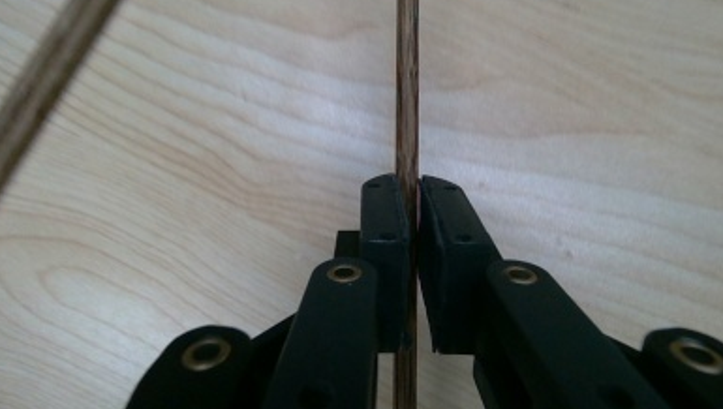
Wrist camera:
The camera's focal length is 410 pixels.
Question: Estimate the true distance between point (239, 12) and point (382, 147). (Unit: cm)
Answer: Approximately 7.8 cm

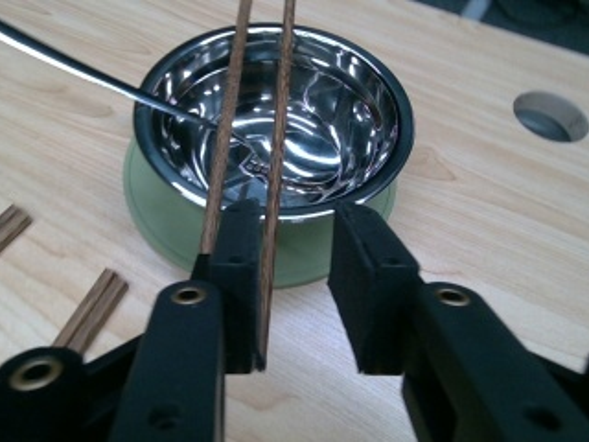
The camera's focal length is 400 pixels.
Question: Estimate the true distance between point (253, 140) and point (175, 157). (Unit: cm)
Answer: Approximately 5.8 cm

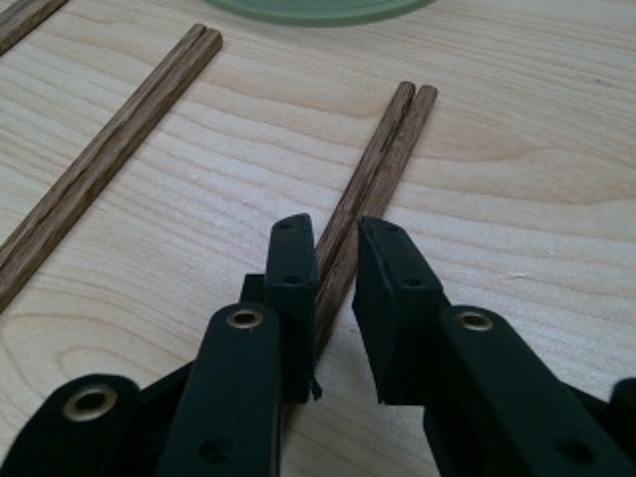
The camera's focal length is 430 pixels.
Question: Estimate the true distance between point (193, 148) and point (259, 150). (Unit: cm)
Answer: Approximately 2.4 cm

